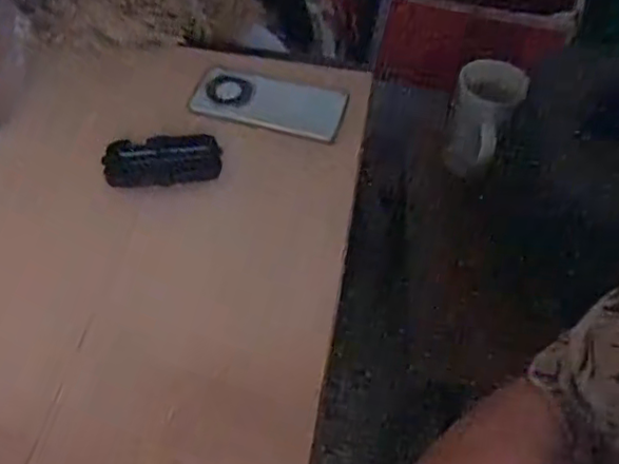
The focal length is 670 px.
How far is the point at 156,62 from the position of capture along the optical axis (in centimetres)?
74.4

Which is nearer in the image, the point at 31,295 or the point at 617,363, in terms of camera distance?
the point at 617,363

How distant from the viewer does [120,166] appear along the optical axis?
638 mm

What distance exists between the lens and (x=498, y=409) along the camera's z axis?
419mm

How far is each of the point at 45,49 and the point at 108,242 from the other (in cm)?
22.4

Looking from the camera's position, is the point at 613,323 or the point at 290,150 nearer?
the point at 613,323

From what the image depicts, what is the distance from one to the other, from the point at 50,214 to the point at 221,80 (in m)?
0.236

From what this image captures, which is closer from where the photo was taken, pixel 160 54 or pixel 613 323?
pixel 613 323

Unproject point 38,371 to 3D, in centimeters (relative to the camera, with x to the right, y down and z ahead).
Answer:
(-30.6, 15.8, 74.3)

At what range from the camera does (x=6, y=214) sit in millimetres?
672

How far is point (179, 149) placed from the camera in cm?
64.6

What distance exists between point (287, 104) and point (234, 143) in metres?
0.072

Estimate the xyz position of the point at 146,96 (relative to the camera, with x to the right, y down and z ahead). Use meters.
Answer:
(-0.178, -0.147, 0.706)

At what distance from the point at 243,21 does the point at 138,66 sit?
0.151 metres

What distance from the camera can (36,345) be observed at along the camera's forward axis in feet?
2.409

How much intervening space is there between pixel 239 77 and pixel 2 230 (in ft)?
0.985

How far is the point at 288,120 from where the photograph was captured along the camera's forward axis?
2.321ft

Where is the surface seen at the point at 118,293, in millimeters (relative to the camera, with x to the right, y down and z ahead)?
(-221, 71, 760)

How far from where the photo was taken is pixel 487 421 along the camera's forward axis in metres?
0.416

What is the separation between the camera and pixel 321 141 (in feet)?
2.318

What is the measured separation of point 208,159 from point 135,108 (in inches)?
4.73
